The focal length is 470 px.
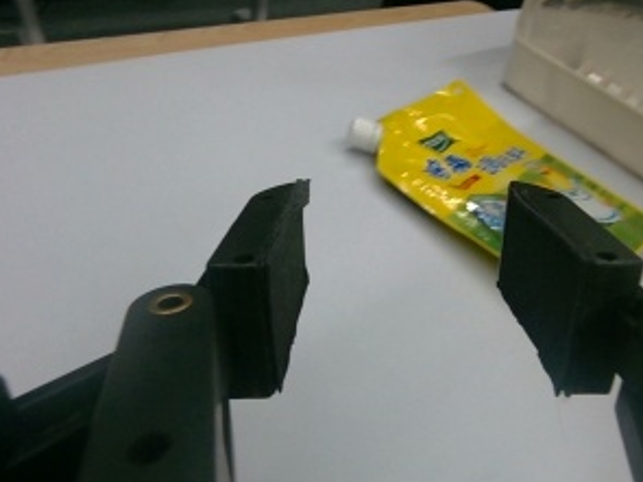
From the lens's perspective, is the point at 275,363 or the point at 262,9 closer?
the point at 275,363

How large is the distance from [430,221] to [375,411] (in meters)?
0.137

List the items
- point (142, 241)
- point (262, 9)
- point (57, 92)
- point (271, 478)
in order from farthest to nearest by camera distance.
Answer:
point (262, 9) > point (57, 92) > point (142, 241) > point (271, 478)

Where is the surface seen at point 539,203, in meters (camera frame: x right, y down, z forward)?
(0.045, -0.008, 0.094)

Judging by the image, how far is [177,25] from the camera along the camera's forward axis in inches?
72.99

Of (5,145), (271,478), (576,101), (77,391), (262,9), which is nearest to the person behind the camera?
(77,391)

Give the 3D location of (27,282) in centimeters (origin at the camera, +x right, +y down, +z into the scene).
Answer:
(-13.5, 1.9, 23.4)

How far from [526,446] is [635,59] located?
1.289ft

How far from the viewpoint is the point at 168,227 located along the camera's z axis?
268 mm

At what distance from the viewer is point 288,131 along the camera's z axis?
1.142 feet

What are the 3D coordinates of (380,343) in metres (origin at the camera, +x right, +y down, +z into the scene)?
(0.030, 0.051, 0.234)

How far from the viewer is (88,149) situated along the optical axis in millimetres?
305

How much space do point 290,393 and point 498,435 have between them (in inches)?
3.78

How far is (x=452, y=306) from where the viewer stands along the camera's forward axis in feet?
0.840

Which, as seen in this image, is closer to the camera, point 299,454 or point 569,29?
point 299,454

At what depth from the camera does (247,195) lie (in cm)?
29.5

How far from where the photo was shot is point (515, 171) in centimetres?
32.6

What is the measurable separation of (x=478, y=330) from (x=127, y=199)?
0.208 meters

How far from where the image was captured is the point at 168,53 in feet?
1.313

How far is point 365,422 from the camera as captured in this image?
0.205m

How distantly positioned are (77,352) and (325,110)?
246 millimetres

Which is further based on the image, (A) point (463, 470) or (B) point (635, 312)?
(A) point (463, 470)

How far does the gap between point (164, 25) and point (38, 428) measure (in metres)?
2.028
